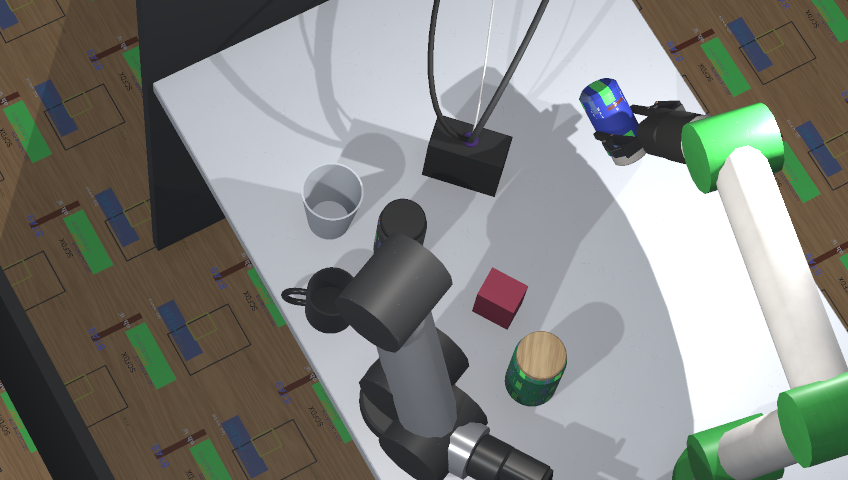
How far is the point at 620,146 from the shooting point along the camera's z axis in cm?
333.4

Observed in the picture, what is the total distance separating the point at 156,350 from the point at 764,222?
152.1 cm

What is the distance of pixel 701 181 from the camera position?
10.362ft

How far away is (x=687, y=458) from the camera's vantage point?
3441mm

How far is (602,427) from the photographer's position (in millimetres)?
3484

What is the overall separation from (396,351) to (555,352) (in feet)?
1.129

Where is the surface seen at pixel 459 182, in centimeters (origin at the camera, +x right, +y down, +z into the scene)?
(5.4, -8.8, 358.7)

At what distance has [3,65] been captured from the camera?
4.399m

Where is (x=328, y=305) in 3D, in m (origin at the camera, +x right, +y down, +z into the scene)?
(-0.143, 0.098, 3.513)

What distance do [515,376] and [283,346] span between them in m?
0.927

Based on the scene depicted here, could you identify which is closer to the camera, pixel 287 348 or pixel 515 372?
pixel 515 372

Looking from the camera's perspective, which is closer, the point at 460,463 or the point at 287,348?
the point at 460,463

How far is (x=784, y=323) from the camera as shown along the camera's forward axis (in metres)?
2.945

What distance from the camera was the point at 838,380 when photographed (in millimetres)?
2870

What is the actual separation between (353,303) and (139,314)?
4.084 ft

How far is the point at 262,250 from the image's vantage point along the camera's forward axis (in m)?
3.540
